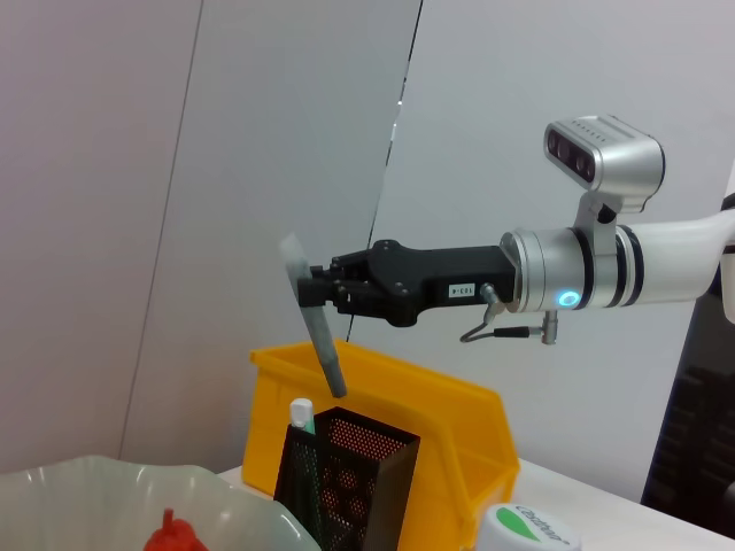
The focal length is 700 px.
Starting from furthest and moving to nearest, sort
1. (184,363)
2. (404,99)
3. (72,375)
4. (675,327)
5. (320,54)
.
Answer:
(404,99), (675,327), (320,54), (184,363), (72,375)

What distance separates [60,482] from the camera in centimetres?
44.3

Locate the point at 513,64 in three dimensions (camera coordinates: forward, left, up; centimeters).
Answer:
(85.6, -18.8, 26.0)

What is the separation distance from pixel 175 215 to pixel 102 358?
0.421 ft

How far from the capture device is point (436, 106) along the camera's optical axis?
2.936 feet

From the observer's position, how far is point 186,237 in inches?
23.58

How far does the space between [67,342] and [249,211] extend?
0.220m

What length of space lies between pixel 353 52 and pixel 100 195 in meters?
0.374

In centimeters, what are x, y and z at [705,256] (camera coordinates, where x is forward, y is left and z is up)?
(43.3, -21.2, 1.3)

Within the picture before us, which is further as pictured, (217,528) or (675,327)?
(675,327)

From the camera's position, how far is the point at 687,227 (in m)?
0.440

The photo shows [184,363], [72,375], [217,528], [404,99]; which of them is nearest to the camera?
[217,528]

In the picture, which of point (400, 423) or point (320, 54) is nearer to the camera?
point (400, 423)

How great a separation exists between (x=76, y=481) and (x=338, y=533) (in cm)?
17.1

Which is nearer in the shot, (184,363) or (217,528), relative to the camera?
(217,528)

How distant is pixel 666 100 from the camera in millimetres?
794

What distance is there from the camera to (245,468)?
609mm

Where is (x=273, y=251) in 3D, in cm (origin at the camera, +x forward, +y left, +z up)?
(72.5, 8.8, 2.7)

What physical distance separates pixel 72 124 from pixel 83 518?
25.7 cm

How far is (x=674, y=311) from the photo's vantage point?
31.55 inches

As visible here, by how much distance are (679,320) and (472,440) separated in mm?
323

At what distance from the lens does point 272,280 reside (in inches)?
29.00

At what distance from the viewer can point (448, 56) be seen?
0.887m
